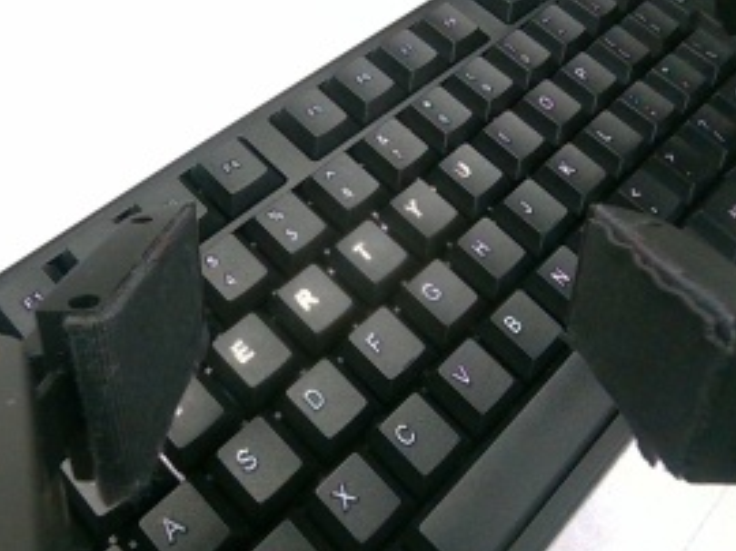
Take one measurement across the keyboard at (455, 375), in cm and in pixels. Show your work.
Physical span ≈ 12.9 cm
Opposite edges: (278, 98), (555, 530)
Span in the image = √((555 − 278)² + (530 − 98)²) = 513 px
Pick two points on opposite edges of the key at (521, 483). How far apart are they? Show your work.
Physical span ≈ 1.5 cm
Opposite edges: (486, 452), (541, 501)
Span in the image = √((541 − 486)² + (501 − 452)²) = 74 px
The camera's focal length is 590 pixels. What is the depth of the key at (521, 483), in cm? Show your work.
Depth = focal length × physical span ÷ span in the image = 590 × 1.5 ÷ 74 = 12.0 cm
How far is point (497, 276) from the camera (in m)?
0.14
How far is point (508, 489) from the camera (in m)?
0.12
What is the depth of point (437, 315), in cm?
13.7
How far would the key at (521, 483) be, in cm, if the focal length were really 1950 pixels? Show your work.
Depth = focal length × physical span ÷ span in the image = 1950 × 1.5 ÷ 74 = 39.5 cm
